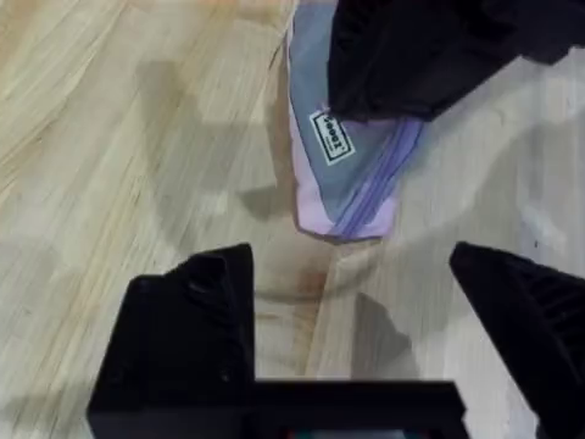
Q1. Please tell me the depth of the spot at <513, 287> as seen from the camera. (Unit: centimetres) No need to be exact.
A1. 14

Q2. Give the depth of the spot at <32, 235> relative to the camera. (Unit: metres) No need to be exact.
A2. 0.28

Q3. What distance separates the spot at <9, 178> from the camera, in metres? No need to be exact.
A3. 0.29

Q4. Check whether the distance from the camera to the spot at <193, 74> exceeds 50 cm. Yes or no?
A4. no

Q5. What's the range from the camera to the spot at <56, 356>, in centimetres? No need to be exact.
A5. 26

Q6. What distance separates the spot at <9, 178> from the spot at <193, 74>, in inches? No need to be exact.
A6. 6

